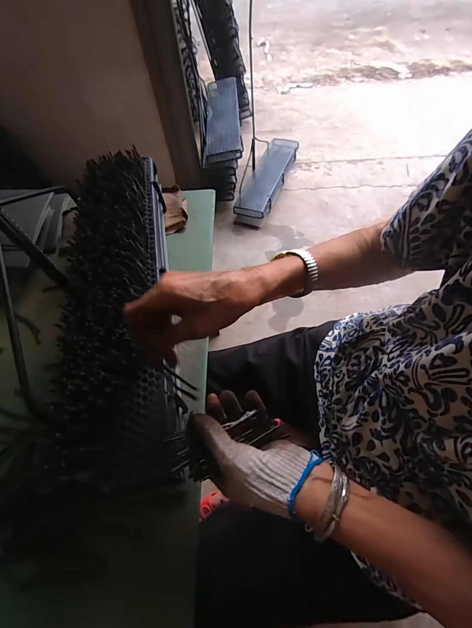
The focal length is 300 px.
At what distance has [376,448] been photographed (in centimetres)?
34.6

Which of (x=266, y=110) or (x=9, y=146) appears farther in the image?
(x=266, y=110)

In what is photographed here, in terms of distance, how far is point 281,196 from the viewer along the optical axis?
1.564 m

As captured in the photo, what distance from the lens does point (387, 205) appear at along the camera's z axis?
155.3cm

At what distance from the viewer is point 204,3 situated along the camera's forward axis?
1923 mm

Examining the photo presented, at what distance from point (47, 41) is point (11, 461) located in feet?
4.483

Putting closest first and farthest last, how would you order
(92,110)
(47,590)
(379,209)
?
1. (47,590)
2. (92,110)
3. (379,209)

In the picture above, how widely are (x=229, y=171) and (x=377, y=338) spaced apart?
1239mm

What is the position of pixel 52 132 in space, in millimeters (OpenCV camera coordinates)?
(-792, -785, 1313)

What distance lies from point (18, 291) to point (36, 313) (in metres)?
0.049

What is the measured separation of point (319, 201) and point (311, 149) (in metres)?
0.505

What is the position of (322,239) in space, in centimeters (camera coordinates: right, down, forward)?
(41.6, -35.7, 146.4)

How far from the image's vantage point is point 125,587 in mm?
357

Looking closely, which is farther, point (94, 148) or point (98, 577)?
point (94, 148)

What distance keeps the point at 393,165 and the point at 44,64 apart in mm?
1663

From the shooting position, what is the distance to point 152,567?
1.212ft

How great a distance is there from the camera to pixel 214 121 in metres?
1.489

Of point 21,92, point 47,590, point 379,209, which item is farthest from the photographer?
point 379,209

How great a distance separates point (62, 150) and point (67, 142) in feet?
0.145

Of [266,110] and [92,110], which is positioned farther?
[266,110]

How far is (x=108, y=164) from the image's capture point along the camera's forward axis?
1.916 feet

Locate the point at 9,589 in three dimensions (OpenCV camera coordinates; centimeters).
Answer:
(-25.7, 31.3, 34.5)

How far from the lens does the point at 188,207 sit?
2.166 ft
